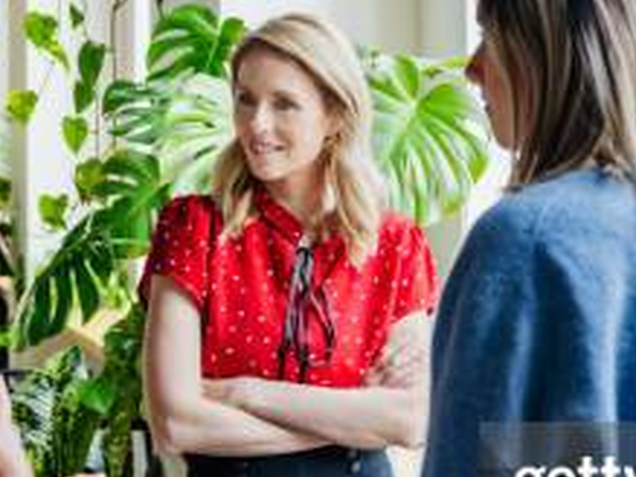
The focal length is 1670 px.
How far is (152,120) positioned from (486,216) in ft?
5.54

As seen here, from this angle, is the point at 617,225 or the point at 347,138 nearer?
the point at 617,225

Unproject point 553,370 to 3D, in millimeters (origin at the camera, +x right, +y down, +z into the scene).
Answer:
(195, 110, 1380)

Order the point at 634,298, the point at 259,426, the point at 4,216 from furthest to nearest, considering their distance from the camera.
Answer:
1. the point at 4,216
2. the point at 259,426
3. the point at 634,298

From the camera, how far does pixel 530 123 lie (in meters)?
1.51

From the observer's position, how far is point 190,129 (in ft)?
9.83

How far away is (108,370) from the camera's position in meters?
3.71

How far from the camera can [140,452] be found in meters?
4.81

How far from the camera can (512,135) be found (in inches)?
60.6

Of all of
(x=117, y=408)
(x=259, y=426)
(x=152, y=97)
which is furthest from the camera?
(x=117, y=408)

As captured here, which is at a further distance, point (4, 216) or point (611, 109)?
point (4, 216)

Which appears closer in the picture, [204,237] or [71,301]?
[204,237]

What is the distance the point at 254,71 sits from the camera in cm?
246

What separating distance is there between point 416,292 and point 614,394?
116cm

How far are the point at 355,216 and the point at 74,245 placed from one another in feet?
3.67

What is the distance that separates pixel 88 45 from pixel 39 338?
0.96 meters

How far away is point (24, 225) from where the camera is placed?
7.19 meters

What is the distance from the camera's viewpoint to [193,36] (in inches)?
124

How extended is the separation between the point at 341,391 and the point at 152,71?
1.17 meters

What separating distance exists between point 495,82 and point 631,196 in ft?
0.66

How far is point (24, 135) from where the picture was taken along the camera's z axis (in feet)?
23.7

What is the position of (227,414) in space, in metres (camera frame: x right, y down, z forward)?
(-0.13, 0.25, 2.33)

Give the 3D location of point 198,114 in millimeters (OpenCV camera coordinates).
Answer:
(-213, -220, 2995)
